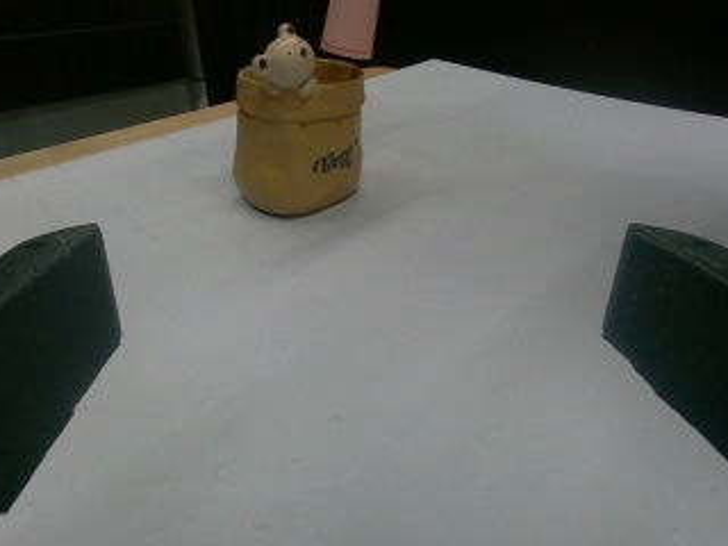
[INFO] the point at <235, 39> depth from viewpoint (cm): 189.7
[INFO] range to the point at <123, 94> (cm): 165.1
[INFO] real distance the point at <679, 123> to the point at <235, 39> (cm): 179.7
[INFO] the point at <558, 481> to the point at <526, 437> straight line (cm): 1.8
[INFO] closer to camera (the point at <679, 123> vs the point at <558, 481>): point at <558, 481>
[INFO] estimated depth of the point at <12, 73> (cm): 140.2
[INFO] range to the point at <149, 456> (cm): 16.5
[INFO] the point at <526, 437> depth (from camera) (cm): 18.1
